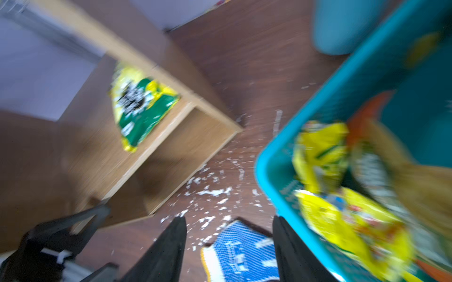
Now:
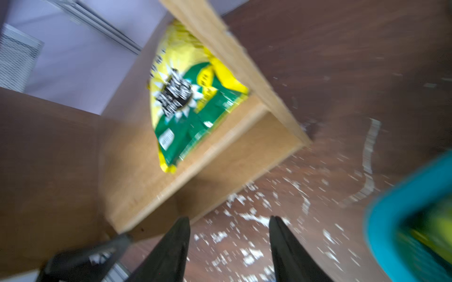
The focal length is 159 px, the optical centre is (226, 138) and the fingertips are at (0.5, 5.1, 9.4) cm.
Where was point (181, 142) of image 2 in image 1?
[138, 130]
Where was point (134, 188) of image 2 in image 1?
[102, 175]
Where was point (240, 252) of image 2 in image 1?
[198, 220]
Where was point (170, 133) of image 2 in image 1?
[131, 125]
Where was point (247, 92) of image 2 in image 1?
[178, 95]
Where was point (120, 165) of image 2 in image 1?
[87, 159]
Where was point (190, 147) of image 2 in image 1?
[146, 134]
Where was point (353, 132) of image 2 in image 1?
[267, 119]
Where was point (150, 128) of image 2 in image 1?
[113, 125]
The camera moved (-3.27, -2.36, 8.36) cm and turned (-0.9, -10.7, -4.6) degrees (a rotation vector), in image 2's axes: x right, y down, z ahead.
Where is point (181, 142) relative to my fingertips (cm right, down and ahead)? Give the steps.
In image 1: (138, 130)
Lens distortion: small
Corrected for the turn = (138, 130) rotated by (0.9, 10.7, 4.6) degrees = (174, 123)
Parallax in y = 123 - 142 = -19 px
Pixels from centre = 123 - 138 = -15 px
Depth = (focal length * move down - pixels from centre * move ahead) / parallax = (159 * (-2.36) - (-15) * 8.36) / (-19) = (-375.24 - (-125.4)) / (-19) = -249.84 / (-19) = 13.1 cm
Right of the camera = (x - centre x) * depth / focal length = (181 - 226) * 13.1 / 159 = -3.7 cm
Down from the camera = (y - centre y) * depth / focal length = (142 - 138) * 13.1 / 159 = 0.3 cm
From the fingertips = (right, down, depth) - fingertips = (-3.7, 0.3, 13.1) - (0.5, 5.1, 9.4) = (-4.2, -4.8, 3.7) cm
If I closed now, would that point be between the fingertips? no
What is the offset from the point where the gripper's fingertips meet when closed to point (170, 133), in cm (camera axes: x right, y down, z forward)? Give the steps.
In image 1: (131, 125)
Lens distortion: small
Corrected for the turn = (131, 125) rotated by (0.9, 10.7, 4.6) degrees = (169, 118)
Parallax in y = 118 - 133 = -15 px
Pixels from centre = 118 - 138 = -20 px
Depth = (focal length * move down - pixels from centre * move ahead) / parallax = (159 * (-2.36) - (-20) * 8.36) / (-15) = (-375.24 - (-167.2)) / (-15) = -208.04 / (-15) = 13.9 cm
Right of the camera = (x - centre x) * depth / focal length = (170 - 226) * 13.9 / 159 = -4.9 cm
Down from the camera = (y - centre y) * depth / focal length = (133 - 138) * 13.9 / 159 = -0.4 cm
From the fingertips = (right, down, depth) - fingertips = (-4.9, -0.4, 13.9) - (0.5, 5.1, 9.4) = (-5.4, -5.5, 4.5) cm
If I closed now, would that point be between the fingertips? no
